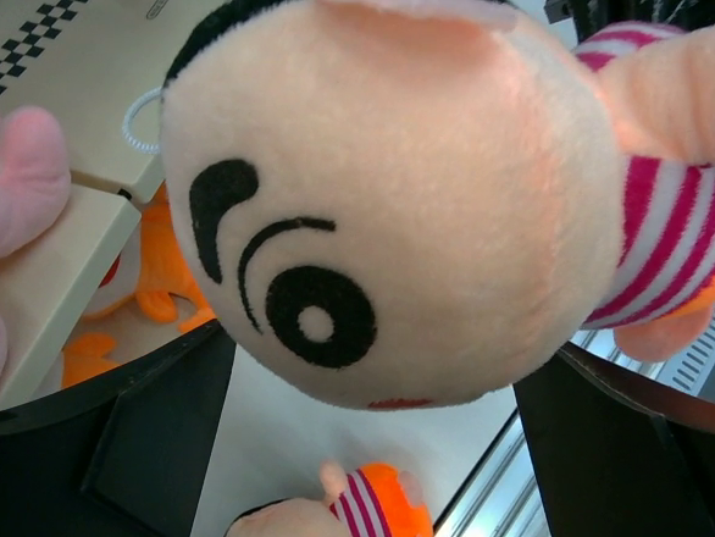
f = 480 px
For this image, determine the depth of the point at (417,114). Answer in mm. Digits only. Answer: 64
For this image, determine the depth of the point at (222,126). Answer in mm. Digits only. Answer: 71
For this image, determine the depth of the point at (42,448). Answer in mm. Digits only. Answer: 65
For this image, determine the depth of the point at (453,206). Answer in mm. Digits only. Answer: 65
